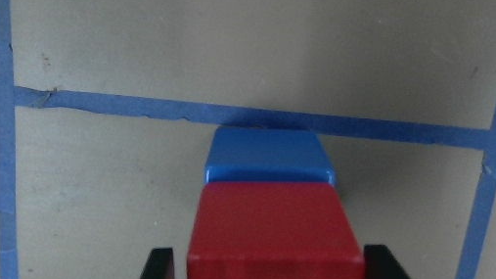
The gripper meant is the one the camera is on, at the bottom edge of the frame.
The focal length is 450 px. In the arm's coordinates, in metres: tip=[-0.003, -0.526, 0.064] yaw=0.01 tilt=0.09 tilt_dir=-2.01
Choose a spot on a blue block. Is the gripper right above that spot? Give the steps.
Blue block: pixel (246, 155)
Spot straight below the gripper: (268, 270)
Gap right in the picture ≈ -0.008 m
Gap up in the picture ≈ 0.034 m
Picture right, in the arm's axes = (cos(yaw), sin(yaw)) = (cos(0.01), sin(0.01)) = (1.000, 0.010)
Picture up, in the arm's axes = (-sin(yaw), cos(yaw)) = (-0.010, 1.000)
Move = gap right × picture right + gap up × picture up = -0.008 × (1.000, 0.010) + 0.034 × (-0.010, 1.000) = (-0.008, 0.034) m
Goal = tip + move = (-0.003, -0.526) + (-0.008, 0.034) = (-0.011, -0.492) m
Length of the move = √((-0.008)² + 0.034²) = 0.035 m
Lined up (within 0.02 m)? 0.035 ≥ 0.02, so no
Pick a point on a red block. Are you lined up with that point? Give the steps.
Red block: pixel (276, 262)
Spot straight below the gripper: (268, 270)
Gap right in the picture ≈ 0.001 m
Gap up in the picture ≈ 0.020 m
Picture right, in the arm's axes = (cos(yaw), sin(yaw)) = (cos(0.01), sin(0.01)) = (1.000, 0.010)
Picture up, in the arm's axes = (-sin(yaw), cos(yaw)) = (-0.010, 1.000)
Move = gap right × picture right + gap up × picture up = 0.001 × (1.000, 0.010) + 0.020 × (-0.010, 1.000) = (0.001, 0.020) m
Goal = tip + move = (-0.003, -0.526) + (0.001, 0.020) = (-0.002, -0.506) m
Length of the move = √(0.001² + 0.020²) = 0.02002 m
Lined up (within 0.02 m)? 0.02002 ≥ 0.02, so no
